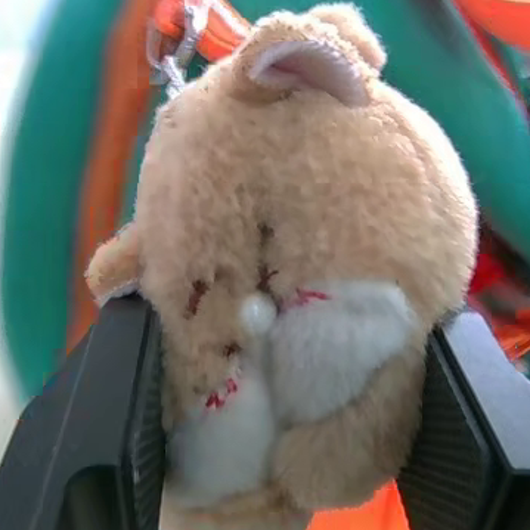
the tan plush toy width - 4.6 cm
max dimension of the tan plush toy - 6.7 cm
